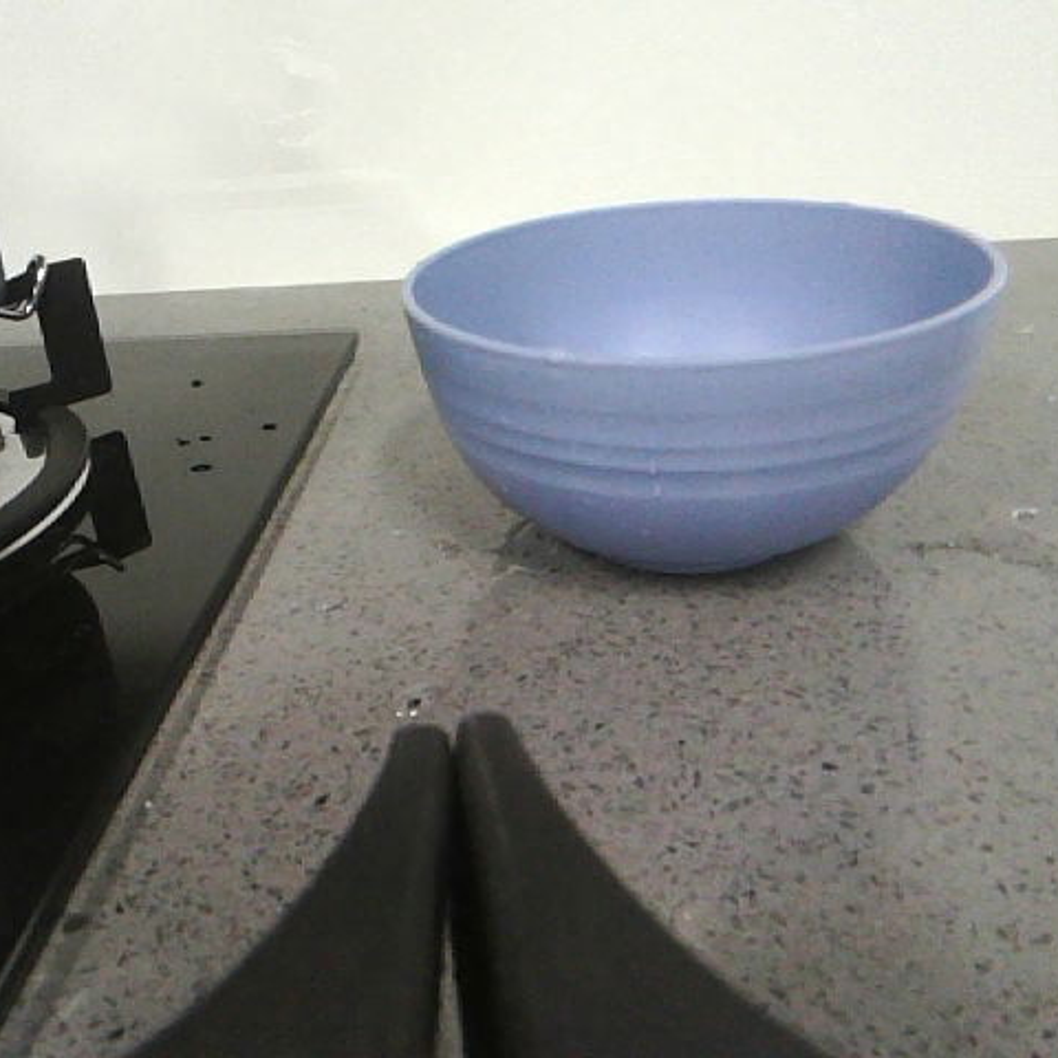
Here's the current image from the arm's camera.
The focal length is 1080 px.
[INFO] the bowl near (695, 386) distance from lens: 22 centimeters.
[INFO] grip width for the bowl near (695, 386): 12 centimeters.
